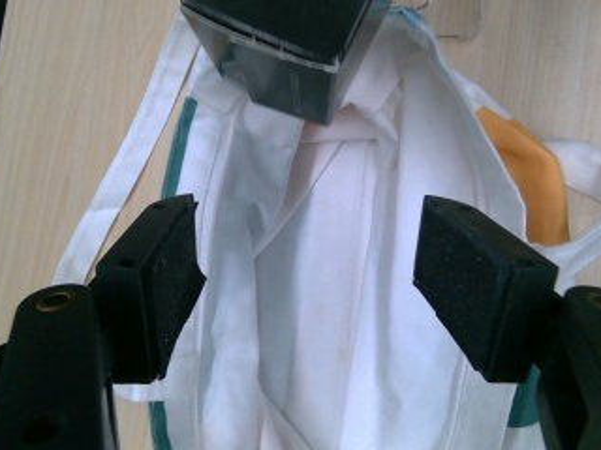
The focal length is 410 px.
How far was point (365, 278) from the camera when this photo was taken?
0.273m

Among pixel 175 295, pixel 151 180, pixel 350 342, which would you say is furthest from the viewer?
pixel 151 180

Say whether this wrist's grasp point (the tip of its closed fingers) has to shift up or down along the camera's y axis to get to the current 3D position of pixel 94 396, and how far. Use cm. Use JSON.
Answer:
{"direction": "down", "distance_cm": 2.1}

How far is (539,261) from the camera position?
0.257 feet

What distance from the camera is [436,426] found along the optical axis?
0.236 meters

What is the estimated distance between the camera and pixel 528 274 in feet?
0.250

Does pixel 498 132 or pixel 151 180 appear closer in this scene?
pixel 498 132

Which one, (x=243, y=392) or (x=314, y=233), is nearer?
(x=243, y=392)

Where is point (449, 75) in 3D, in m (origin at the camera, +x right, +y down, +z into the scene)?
(0.066, -0.067, 0.184)

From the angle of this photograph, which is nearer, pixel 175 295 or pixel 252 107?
pixel 175 295

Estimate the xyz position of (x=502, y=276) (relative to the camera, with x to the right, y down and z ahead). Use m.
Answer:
(0.038, 0.010, 0.078)

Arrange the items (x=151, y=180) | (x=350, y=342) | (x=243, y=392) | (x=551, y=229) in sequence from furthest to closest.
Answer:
(x=151, y=180), (x=350, y=342), (x=243, y=392), (x=551, y=229)

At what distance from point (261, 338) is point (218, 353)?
1.92 inches

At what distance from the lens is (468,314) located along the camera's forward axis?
0.089 metres

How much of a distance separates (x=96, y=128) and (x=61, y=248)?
111 millimetres

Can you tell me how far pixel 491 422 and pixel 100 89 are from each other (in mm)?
377

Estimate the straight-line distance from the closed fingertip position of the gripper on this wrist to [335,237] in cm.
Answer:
17.1

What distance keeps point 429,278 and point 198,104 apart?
0.179 m

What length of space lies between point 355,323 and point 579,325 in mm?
212

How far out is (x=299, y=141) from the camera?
0.936 ft

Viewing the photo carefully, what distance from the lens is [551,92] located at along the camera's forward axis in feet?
0.839

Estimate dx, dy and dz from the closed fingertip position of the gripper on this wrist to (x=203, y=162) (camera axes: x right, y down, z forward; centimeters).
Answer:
(-6.1, -3.9, 12.3)

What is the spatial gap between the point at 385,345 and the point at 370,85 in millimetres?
150

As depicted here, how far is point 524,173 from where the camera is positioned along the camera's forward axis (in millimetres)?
229

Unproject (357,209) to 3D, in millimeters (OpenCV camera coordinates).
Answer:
(38, -11, 279)

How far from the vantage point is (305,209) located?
11.38 inches

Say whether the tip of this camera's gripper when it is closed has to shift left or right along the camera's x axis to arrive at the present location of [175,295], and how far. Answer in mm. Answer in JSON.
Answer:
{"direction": "left", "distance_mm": 33}
